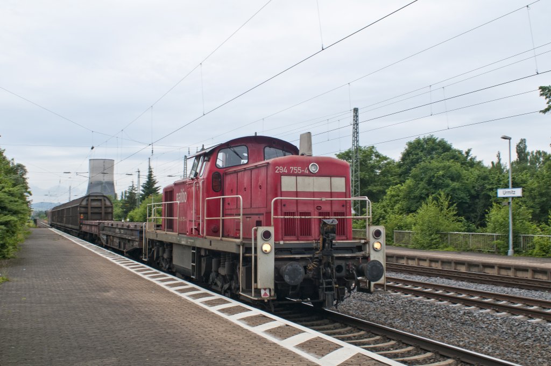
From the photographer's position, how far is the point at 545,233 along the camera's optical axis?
22.8 m

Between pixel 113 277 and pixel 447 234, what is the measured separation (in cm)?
1969

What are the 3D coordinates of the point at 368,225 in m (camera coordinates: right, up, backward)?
(1.80, -0.83, -8.72)

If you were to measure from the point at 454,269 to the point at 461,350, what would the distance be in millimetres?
12217

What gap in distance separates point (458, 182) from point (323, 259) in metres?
34.8

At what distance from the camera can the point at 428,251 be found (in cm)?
2527

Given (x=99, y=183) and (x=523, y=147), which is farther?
(x=523, y=147)

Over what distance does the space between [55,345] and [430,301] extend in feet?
25.5

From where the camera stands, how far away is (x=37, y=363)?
5.02 m

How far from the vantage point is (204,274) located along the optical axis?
34.3 feet

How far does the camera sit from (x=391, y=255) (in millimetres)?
20797

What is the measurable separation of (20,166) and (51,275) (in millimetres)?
33389

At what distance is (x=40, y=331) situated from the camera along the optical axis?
21.1 ft

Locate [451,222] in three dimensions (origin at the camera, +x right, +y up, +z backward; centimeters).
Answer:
(1045, -232, -2672)

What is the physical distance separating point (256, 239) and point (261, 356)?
9.42 ft

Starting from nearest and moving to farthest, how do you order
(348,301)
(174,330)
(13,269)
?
(174,330) → (348,301) → (13,269)

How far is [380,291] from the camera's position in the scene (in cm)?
1118

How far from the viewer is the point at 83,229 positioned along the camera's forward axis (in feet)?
107

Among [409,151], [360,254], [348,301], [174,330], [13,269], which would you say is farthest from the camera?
[409,151]

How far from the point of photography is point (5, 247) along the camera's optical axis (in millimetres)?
16422

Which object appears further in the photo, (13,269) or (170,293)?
(13,269)

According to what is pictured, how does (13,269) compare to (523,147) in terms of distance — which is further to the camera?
(523,147)

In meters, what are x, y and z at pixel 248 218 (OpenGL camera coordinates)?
(-0.56, -0.74, -9.30)
